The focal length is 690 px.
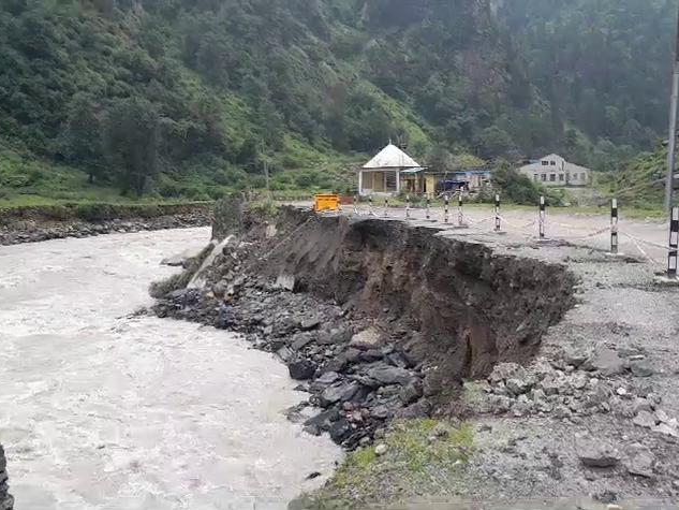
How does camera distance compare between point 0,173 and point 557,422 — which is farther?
point 0,173

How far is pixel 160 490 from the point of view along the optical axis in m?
10.2

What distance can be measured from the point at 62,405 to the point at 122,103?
6047cm

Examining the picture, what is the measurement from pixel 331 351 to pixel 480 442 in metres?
11.4

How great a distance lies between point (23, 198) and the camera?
5352cm

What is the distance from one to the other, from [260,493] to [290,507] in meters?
4.85

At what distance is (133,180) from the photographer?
66.3 meters

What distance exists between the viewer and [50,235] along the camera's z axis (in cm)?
4899

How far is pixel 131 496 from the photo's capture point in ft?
32.9

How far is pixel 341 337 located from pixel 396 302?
1.65 metres

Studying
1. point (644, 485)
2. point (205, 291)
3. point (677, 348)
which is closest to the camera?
point (644, 485)

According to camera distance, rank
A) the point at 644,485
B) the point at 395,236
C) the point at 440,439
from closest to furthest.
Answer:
the point at 644,485
the point at 440,439
the point at 395,236

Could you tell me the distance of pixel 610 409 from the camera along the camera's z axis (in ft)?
19.5

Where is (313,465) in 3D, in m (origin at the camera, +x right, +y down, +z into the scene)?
(-0.40, 3.27, 10.79)

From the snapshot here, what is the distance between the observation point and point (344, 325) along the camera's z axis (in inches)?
724

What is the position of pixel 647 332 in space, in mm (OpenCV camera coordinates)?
(3390, 852, 7815)

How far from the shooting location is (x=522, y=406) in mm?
6266

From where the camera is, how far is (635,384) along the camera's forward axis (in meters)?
6.37

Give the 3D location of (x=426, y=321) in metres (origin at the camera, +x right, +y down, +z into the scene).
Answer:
(1.89, 1.45, 15.21)

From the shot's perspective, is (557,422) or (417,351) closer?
(557,422)

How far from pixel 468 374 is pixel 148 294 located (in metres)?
18.4

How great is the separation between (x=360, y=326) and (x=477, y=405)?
11.4 metres

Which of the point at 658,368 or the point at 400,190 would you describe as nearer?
the point at 658,368
